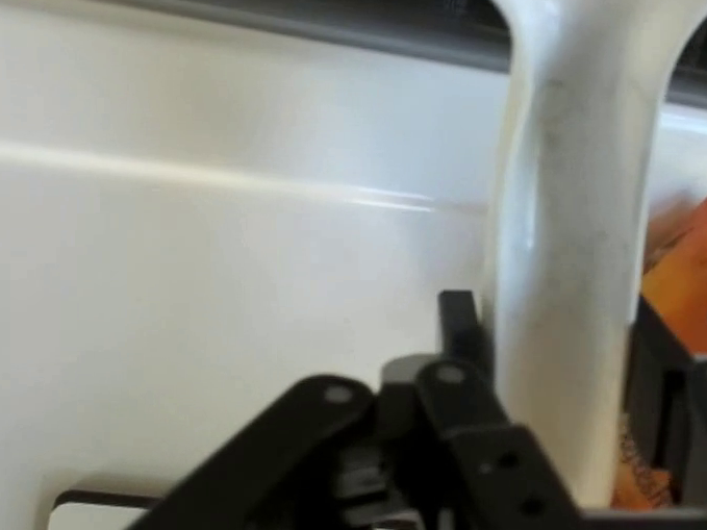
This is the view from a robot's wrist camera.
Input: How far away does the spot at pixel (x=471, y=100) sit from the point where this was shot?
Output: Approx. 20.8 centimeters.
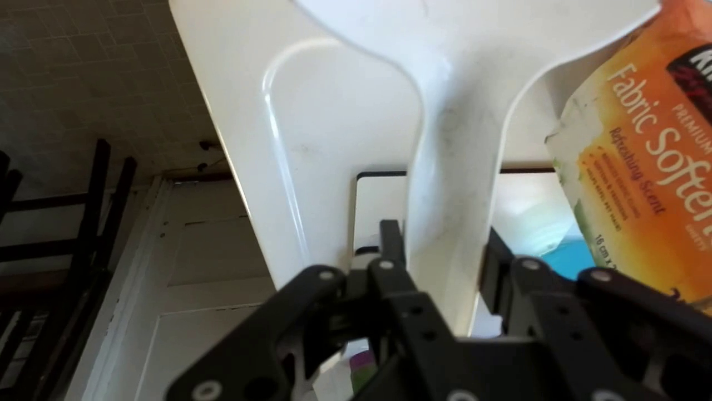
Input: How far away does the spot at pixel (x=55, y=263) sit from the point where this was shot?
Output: Approx. 123.6 centimeters.
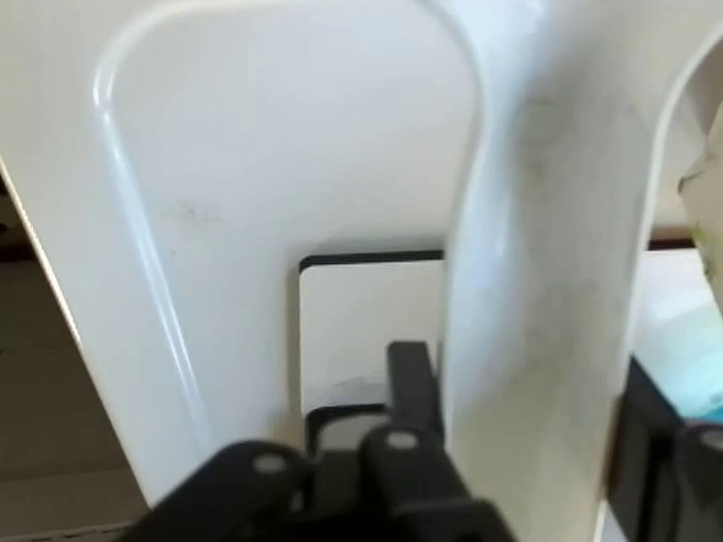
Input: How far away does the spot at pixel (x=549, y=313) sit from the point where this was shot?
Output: Approx. 15.7 centimeters.
